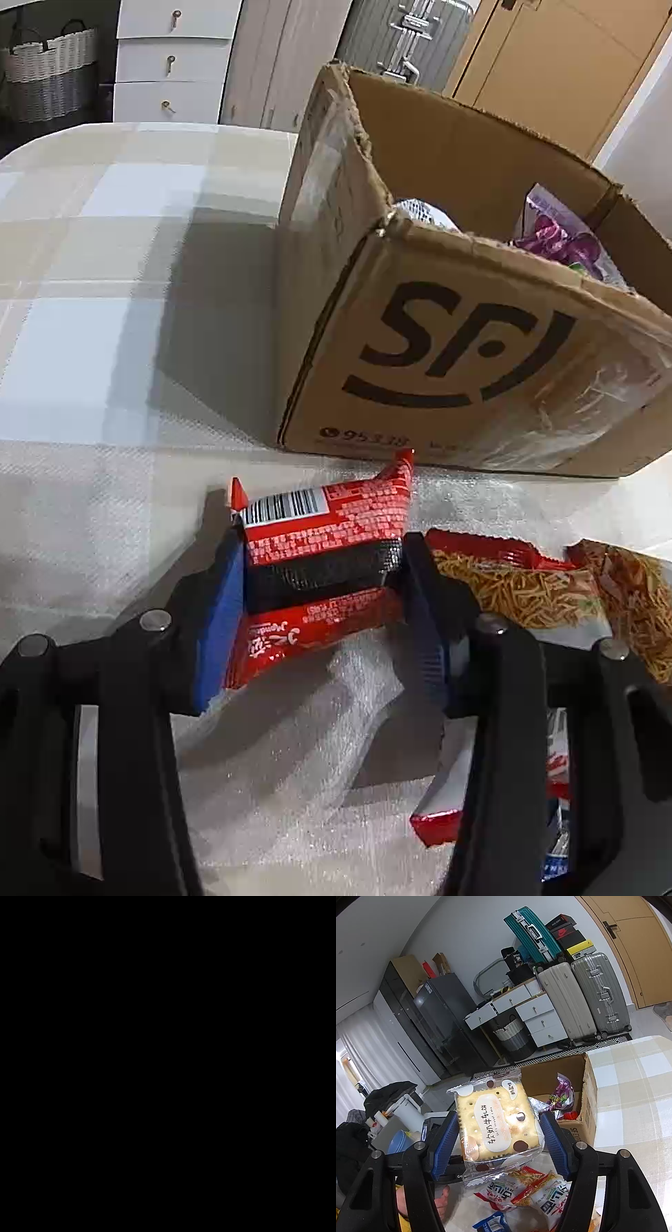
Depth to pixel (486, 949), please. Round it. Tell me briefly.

I'd say 1.9 metres.

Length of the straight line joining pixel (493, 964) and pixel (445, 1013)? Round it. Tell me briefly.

About 1.0 metres.

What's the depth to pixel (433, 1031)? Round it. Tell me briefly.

Approximately 2.6 metres.

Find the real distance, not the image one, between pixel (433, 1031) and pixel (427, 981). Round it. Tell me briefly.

~0.9 metres

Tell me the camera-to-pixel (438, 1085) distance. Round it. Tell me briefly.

Its depth is about 3.4 metres.

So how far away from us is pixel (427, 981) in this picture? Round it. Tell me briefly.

Roughly 1.9 metres.

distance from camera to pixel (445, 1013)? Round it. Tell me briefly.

Close to 2.2 metres.

